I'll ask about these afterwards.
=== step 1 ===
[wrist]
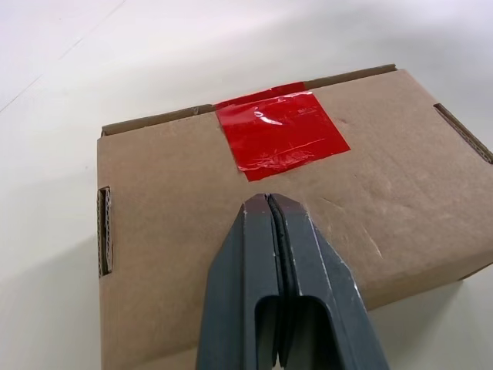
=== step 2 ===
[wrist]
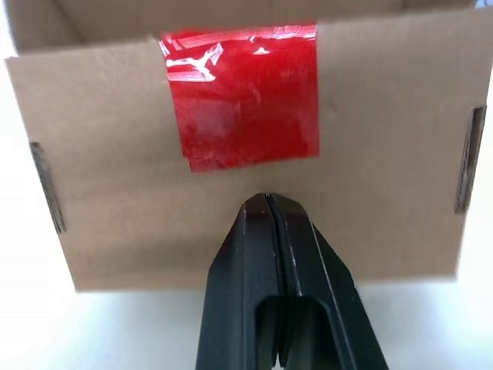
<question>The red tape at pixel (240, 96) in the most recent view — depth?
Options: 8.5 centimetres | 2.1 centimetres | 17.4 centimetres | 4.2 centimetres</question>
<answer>8.5 centimetres</answer>
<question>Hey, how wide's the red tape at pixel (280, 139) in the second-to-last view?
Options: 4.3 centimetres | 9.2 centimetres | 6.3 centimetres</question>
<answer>4.3 centimetres</answer>
